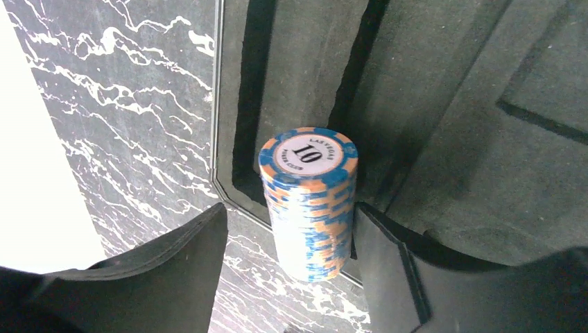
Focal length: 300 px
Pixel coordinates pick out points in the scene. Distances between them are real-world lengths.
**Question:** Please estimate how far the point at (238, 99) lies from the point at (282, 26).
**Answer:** roughly 42 mm

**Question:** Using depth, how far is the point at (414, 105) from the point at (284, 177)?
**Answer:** roughly 64 mm

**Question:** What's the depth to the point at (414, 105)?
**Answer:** roughly 128 mm

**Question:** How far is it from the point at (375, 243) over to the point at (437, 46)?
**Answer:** roughly 79 mm

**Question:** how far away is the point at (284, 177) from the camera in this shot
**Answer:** roughly 116 mm

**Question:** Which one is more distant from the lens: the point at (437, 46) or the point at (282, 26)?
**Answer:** the point at (282, 26)

